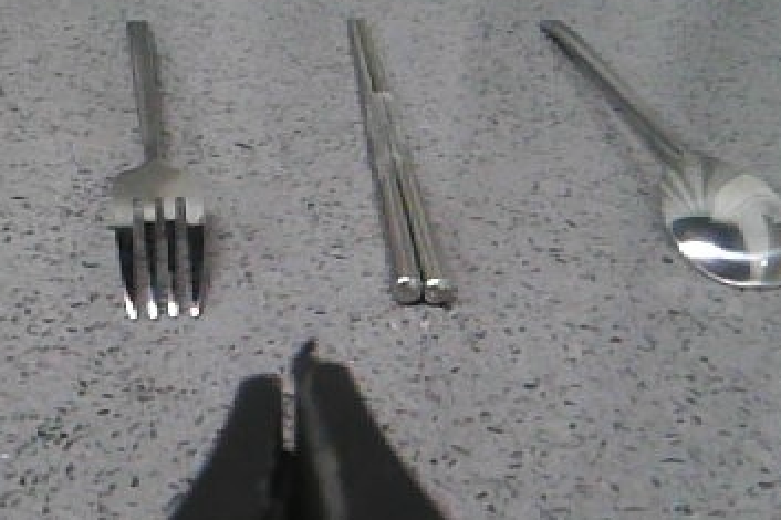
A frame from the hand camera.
1. For alignment with the gripper, which side of the frame should the fork handle at x=138, y=29 be shifted toward?
Right.
2. answer left or right: which way must the silver fork at x=158, y=202 move to be horizontally centred in the image?
Right.
3. On screen, must the silver fork at x=158, y=202 move down or up to reach the fork handle at x=138, y=29?
Up.
